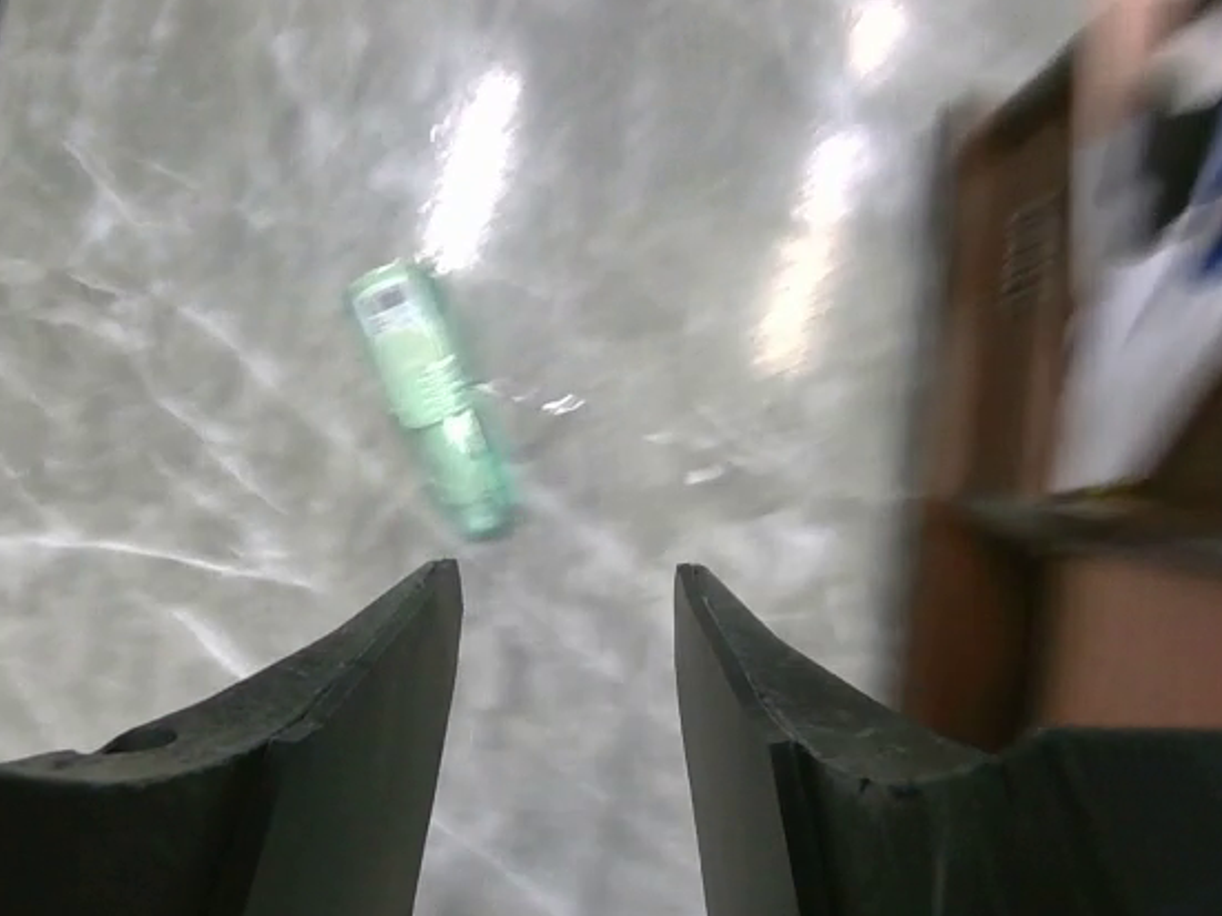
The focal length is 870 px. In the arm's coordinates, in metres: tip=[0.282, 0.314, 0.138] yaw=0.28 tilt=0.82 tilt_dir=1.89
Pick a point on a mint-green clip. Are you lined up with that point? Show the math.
Mint-green clip: pixel (433, 429)
Where the gripper would land if lowered vertically: (600, 512)
Offset right in the picture: about -0.050 m
Offset up in the picture: about 0.026 m
Picture right, in the arm's axes = (cos(yaw), sin(yaw)) = (cos(0.28), sin(0.28)) = (0.961, 0.276)
Picture up, in the arm's axes = (-sin(yaw), cos(yaw)) = (-0.276, 0.961)
Move = offset right * picture right + offset up * picture up = -0.050 * (0.961, 0.276) + 0.026 * (-0.276, 0.961) = (-0.055, 0.011) m
Target = tip + move = (0.282, 0.314) + (-0.055, 0.011) = (0.227, 0.325) m
Distance to move = sqrt((-0.055)^2 + 0.011^2) = 0.056 m
Lined up (within 0.02 m)? 0.056 >= 0.02, so no
